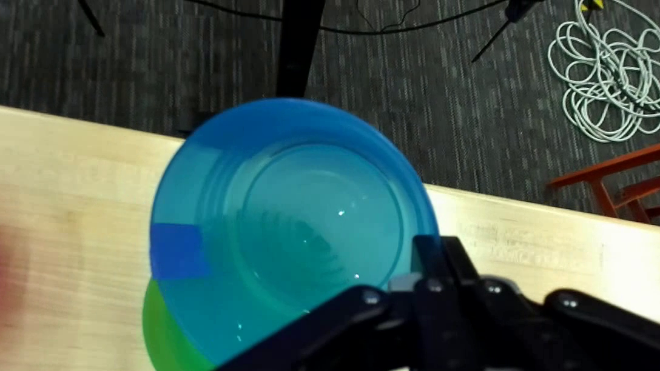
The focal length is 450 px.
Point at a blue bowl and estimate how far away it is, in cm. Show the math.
Pixel: (293, 208)
Opposite edges: (152, 270), (400, 154)
Span in pixels = √((400 − 152)² + (270 − 154)²) = 274 px
True span ≈ 11.1 cm
Distance from the camera = focal length × true span ÷ span in pixels = 450 × 11.1 ÷ 274 = 18.2 cm
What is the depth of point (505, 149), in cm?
148.3
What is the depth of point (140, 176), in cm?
30.7
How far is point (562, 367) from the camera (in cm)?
8.7
